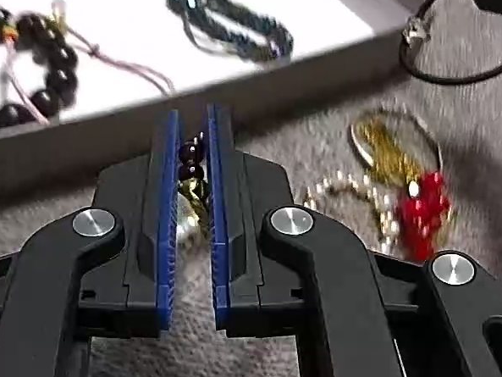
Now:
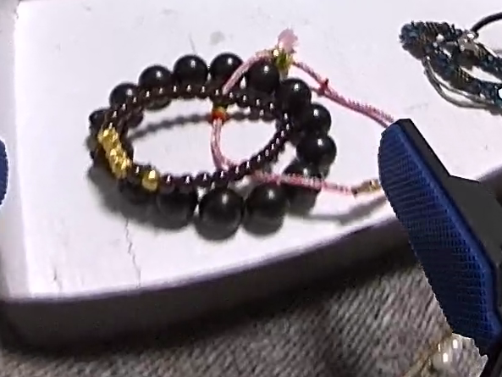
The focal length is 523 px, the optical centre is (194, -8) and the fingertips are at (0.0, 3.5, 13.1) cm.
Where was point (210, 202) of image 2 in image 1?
out of view
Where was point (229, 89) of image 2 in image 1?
[2, 38]
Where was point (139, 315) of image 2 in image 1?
out of view
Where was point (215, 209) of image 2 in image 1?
out of view
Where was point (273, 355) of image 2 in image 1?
[5, 235]
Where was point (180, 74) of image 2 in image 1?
out of view
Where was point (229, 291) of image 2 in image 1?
out of view
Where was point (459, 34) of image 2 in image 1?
out of view
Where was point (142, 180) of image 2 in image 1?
out of view
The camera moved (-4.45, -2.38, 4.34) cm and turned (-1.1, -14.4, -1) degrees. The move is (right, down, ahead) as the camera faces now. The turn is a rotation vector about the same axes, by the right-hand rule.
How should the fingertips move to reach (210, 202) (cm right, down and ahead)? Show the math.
Same point in image 1: out of view, so can't triangulate
Estimated depth ≈ 15.2 cm
Right of the camera ≈ 0.5 cm
Down from the camera ≈ 6.5 cm
From the fingertips = (right, down, depth) - fingertips = (0.5, 6.5, 15.2) - (0.0, 3.5, 13.1) = (0.5, 3.0, 2.1) cm
Would the fingertips close on that exact spot? no
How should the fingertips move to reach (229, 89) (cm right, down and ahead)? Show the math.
Same point in image 1: (2, 38)
Lens distortion: too large to triangulate
Estimated depth ≈ 20.2 cm
Right of the camera = (x - centre x) · depth / focal length = (229 - 194) · 20.2 / 523 = 1.4 cm
Down from the camera = (y - centre y) · depth / focal length = (89 - (-8)) · 20.2 / 523 = 3.7 cm
From the fingertips = (right, down, depth) - fingertips = (1.4, 3.7, 20.2) - (0.0, 3.5, 13.1) = (1.4, 0.2, 7.1) cm
Would the fingertips close on that exact spot? no
